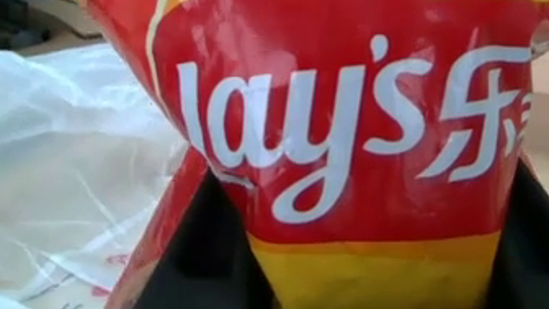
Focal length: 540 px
Using depth, how far is the chip bag seen at (x=361, y=87) from the surface at (x=430, y=38)?
0.010m
From the camera, how far is the surface at (x=294, y=286)?
0.079m
Looking at this photo, what's the depth of the surface at (x=544, y=169)?
0.417m
So how far away from us is the surface at (x=459, y=170) in this picture?
0.070m
Which would the camera see as farther away: the surface at (x=312, y=259) or the surface at (x=53, y=17)?
The surface at (x=53, y=17)
what is distance of the chip bag seen at (x=361, y=87) to the camera
0.065m
What's the z-distance of the surface at (x=437, y=111) from the camera?
0.066m
Determine whether the surface at (x=430, y=38) is positioned at a distance of less than 0.1m from the camera. Answer yes or no.
Yes
